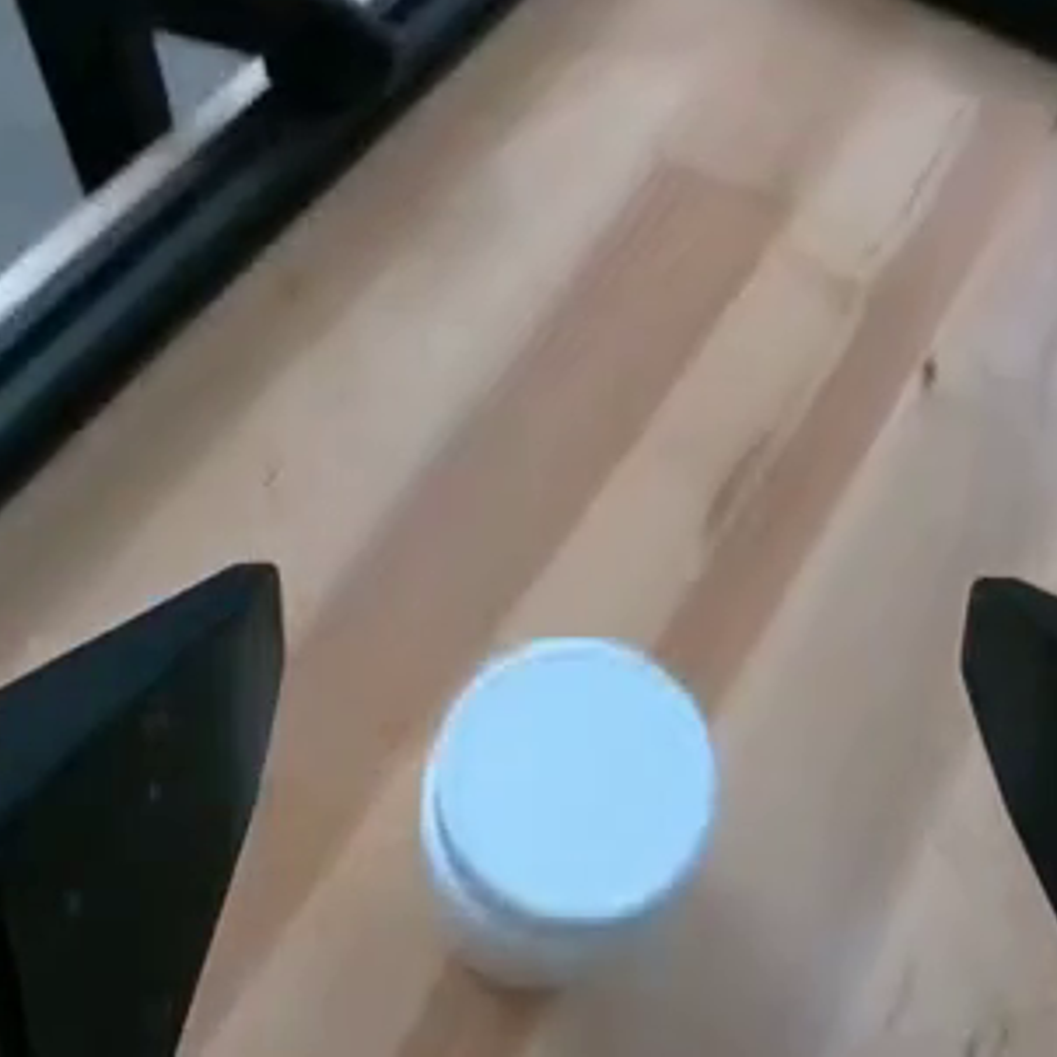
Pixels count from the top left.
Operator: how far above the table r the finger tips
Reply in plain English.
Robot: To bring its tips level with the table, the hand must descend 11 cm.
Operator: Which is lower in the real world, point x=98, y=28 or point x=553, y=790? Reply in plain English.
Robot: The one that's lower is point x=98, y=28.
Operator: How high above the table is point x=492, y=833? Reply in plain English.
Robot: Point x=492, y=833 is 7 cm above the table.
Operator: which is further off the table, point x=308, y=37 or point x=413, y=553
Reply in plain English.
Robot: The one that's higher is point x=308, y=37.
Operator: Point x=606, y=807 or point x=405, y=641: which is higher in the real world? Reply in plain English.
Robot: Of point x=606, y=807 and point x=405, y=641, point x=606, y=807 is higher.
